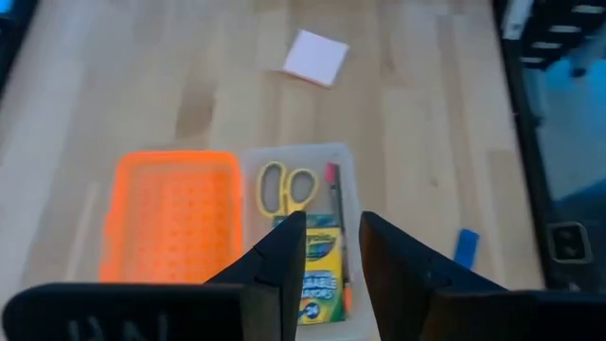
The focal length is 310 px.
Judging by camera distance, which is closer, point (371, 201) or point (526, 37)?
point (371, 201)

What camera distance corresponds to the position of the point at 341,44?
18.13 inches

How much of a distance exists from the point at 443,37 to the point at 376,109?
174mm

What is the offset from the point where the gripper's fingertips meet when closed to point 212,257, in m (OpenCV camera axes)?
(-0.118, 0.077, 0.243)

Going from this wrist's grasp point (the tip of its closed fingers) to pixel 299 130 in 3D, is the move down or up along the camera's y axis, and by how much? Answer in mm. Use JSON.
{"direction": "up", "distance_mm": 78}

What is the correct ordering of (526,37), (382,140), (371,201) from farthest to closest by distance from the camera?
(526,37), (382,140), (371,201)

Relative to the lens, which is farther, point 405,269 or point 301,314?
point 301,314

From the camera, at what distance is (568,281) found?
0.35m

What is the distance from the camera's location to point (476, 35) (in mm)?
478

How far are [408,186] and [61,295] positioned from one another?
39.3 centimetres

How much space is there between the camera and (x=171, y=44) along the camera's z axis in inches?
17.76

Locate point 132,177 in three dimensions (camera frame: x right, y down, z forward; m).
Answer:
(-0.205, 0.005, 0.359)

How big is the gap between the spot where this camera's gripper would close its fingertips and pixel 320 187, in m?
0.27

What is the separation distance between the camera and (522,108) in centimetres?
43.5

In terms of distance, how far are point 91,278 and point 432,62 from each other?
1.750 ft

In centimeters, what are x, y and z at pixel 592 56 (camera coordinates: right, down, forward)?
(53.2, -21.8, 56.5)

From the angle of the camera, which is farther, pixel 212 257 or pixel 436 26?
pixel 436 26

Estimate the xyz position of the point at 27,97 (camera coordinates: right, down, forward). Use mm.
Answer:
(-381, -105, 416)

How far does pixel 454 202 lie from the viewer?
15.34 inches

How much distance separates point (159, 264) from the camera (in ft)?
1.12

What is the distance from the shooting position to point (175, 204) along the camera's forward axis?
365mm

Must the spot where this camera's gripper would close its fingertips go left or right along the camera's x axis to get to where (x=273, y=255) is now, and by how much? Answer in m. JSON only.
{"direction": "left", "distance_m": 0.018}

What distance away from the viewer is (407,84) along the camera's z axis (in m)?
0.44

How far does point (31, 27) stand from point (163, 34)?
193mm

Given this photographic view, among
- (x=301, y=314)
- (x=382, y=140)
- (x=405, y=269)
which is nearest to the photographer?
(x=405, y=269)

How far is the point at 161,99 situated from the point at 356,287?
0.35 meters

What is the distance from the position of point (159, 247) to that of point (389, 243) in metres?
0.34
